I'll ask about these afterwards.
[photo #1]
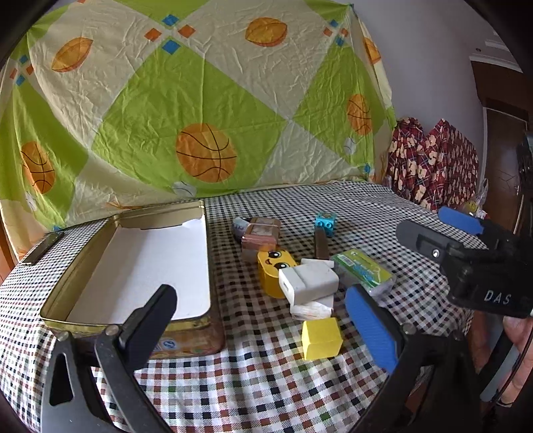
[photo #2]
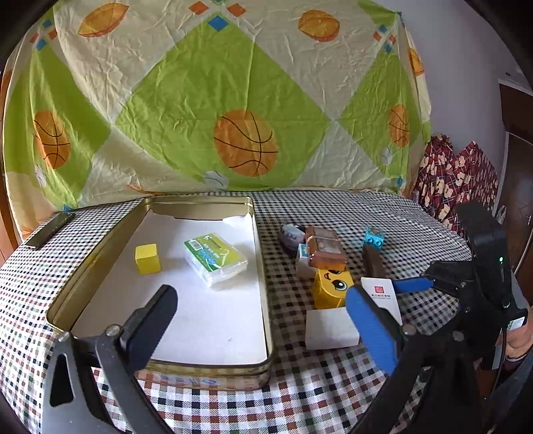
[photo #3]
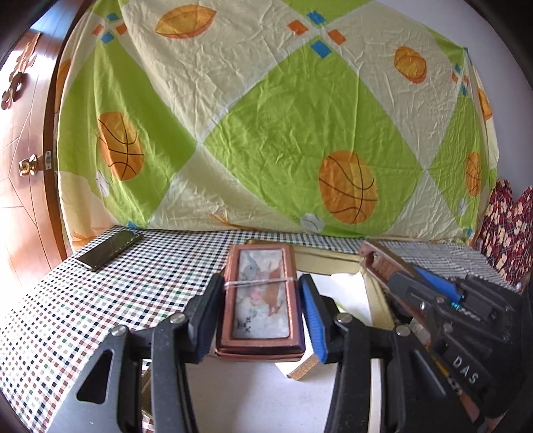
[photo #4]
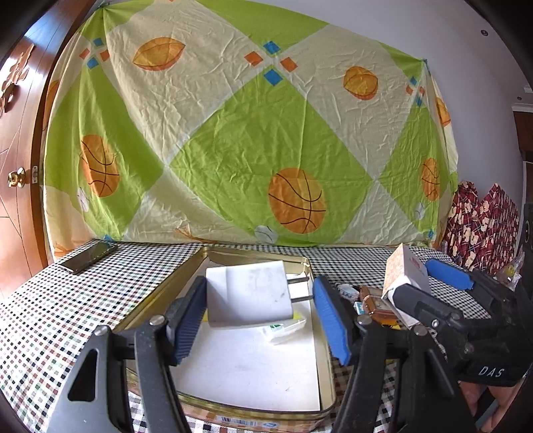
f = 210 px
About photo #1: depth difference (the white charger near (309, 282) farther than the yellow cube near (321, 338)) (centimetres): 3.6
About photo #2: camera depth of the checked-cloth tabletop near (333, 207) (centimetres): 47.4
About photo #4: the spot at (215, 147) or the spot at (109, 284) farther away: spot at (215, 147)
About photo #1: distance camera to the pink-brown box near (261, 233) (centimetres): 25.1
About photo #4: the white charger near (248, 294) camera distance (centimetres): 10.6
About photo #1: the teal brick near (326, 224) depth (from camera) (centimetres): 32.9
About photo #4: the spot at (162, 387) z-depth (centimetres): 4.1
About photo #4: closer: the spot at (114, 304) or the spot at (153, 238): spot at (114, 304)
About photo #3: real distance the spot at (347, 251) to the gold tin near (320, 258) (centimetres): 13.2
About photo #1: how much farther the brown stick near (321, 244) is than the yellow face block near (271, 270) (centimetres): 5.7
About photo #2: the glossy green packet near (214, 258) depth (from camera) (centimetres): 22.0
